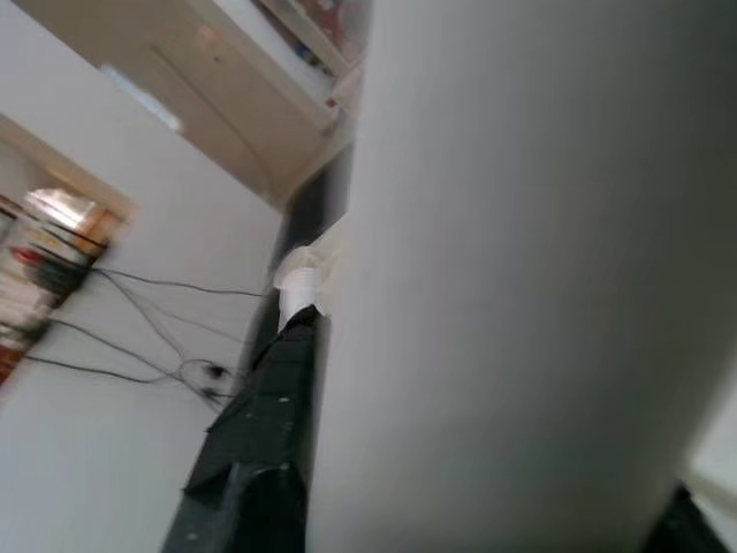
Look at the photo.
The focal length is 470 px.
### Give the depth of the point at column 530, row 288 relative to the camera. Give it in cm. Answer in JSON.
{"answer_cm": 4.8}

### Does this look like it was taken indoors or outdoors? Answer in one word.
Indoors

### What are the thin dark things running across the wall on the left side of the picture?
Black cables

### Where along the depth axis is the spot at column 595, row 301, counting from the camera (cm)? Answer in JSON.
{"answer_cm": 4.8}

### Which of these is closer to the viewer: the spot at column 294, row 418 or the spot at column 727, row 167? Answer in JSON.
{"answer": "spot at column 727, row 167"}

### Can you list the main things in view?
There is a large blurry grey-white surface up close, a black object with a white piece at its end, dark cables, a pale wall, a beige door-like panel and some cluttered shelves.

